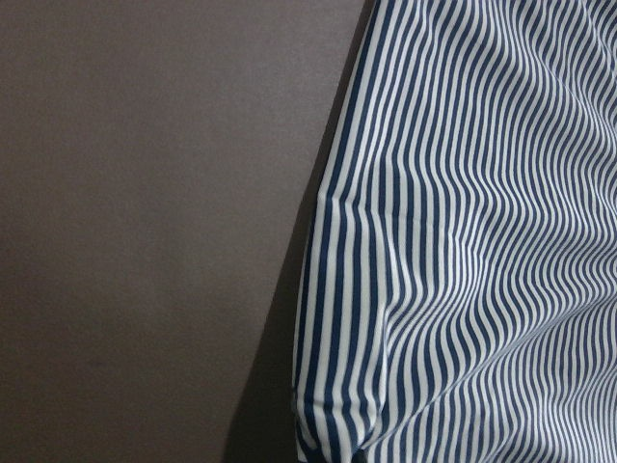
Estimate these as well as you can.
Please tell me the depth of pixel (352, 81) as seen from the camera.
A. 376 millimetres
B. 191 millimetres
B

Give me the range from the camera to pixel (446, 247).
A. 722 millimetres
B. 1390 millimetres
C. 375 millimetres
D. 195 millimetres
D

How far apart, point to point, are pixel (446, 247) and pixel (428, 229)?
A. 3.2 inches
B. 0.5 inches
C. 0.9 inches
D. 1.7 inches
B

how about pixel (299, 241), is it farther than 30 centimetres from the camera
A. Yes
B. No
B

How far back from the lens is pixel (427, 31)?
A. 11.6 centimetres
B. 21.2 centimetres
B

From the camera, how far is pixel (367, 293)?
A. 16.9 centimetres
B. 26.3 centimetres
A

